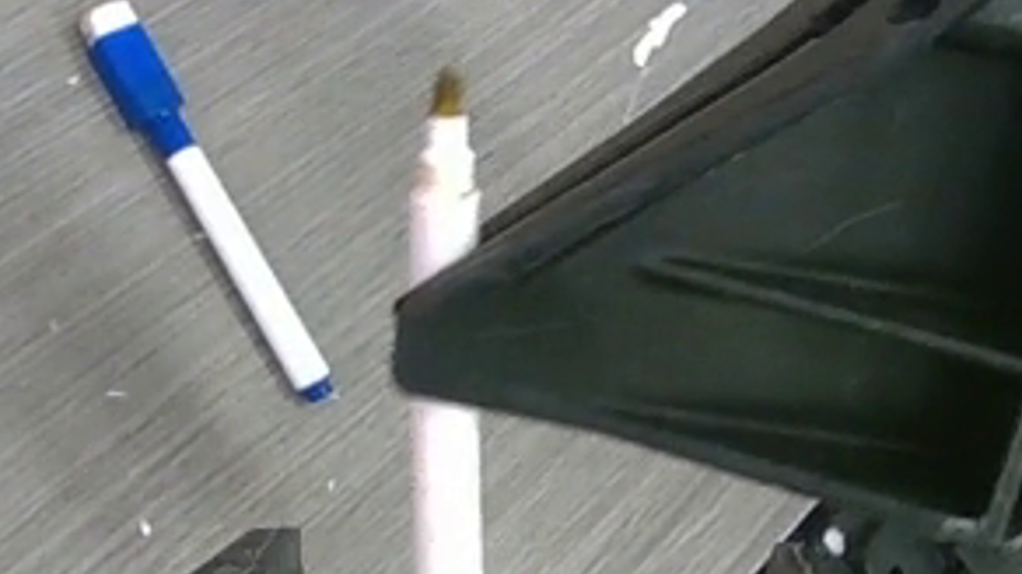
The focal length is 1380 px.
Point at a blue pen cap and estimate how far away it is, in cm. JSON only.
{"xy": [141, 85], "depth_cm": 33.5}
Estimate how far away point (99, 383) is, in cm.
33.0
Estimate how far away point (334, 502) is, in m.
0.36
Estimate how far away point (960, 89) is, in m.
0.16
